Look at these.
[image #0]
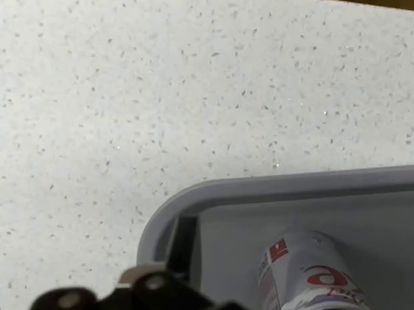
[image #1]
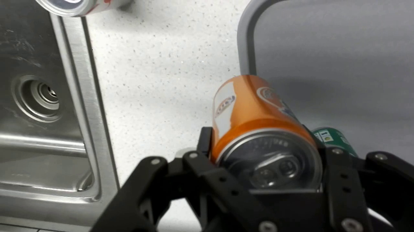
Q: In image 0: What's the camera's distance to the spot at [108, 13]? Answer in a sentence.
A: Seen from the camera, the spot at [108, 13] lies at a depth of 0.30 meters.
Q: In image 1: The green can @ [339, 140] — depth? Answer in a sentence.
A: Seen from the camera, the green can @ [339, 140] lies at a depth of 0.31 meters.
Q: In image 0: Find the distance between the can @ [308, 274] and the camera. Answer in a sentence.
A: The distance between the lens and the can @ [308, 274] is 0.24 meters.
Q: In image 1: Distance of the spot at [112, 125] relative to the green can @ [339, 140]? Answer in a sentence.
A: The direct distance between the green can @ [339, 140] and the spot at [112, 125] works out to 0.33 meters.
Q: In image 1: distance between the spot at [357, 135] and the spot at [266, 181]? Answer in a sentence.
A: Taking depth into account, the spot at [357, 135] and the spot at [266, 181] are 0.28 meters apart.
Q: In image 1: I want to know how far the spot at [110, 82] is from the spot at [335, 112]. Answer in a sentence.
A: A straight line from the spot at [110, 82] to the spot at [335, 112] would be 0.32 meters long.
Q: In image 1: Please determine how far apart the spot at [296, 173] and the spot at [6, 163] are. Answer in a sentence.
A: The distance of the spot at [296, 173] from the spot at [6, 163] is about 0.65 meters.
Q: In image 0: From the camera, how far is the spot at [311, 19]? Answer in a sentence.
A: The camera depth at the spot at [311, 19] is 0.29 meters.
